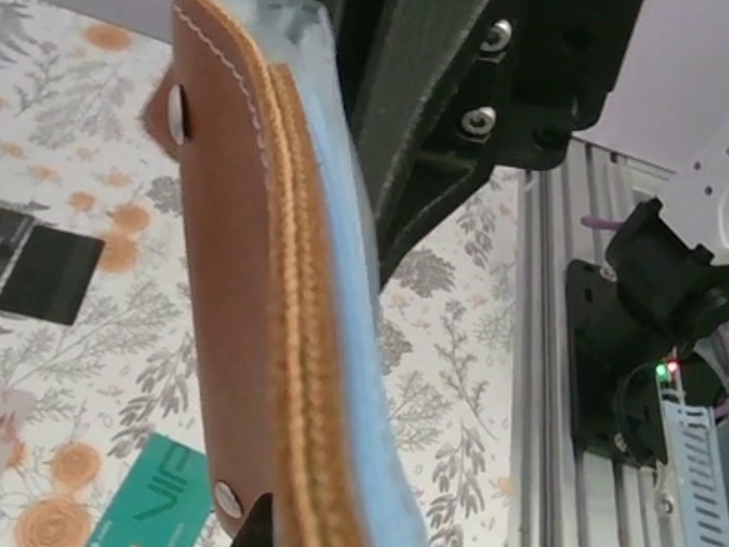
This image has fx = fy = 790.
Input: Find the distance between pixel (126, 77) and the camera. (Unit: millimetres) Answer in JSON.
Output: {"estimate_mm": 720}
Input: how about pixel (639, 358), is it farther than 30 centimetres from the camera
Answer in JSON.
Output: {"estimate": true}
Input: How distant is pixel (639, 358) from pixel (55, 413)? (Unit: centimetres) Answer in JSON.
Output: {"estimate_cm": 42.0}
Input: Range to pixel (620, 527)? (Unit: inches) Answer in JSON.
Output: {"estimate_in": 21.4}
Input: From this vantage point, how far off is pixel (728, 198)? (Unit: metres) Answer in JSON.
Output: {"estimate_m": 0.501}
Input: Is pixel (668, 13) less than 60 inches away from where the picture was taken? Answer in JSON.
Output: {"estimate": true}
